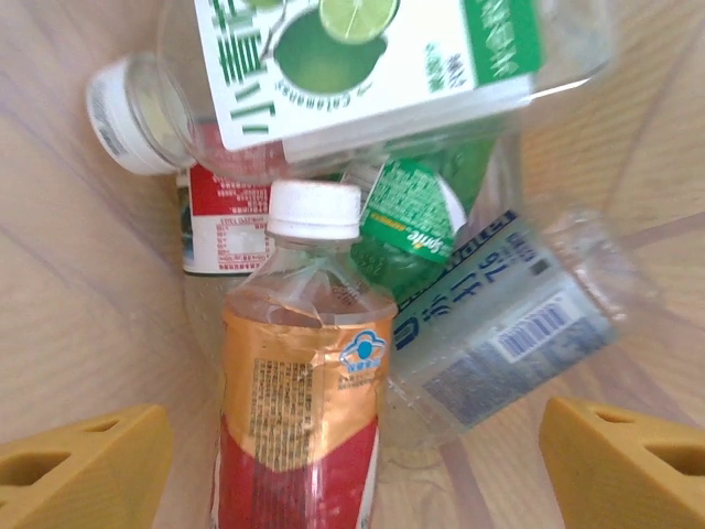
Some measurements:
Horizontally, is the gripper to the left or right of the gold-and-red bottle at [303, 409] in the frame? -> right
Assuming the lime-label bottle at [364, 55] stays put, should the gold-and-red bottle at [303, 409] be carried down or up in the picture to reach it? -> up
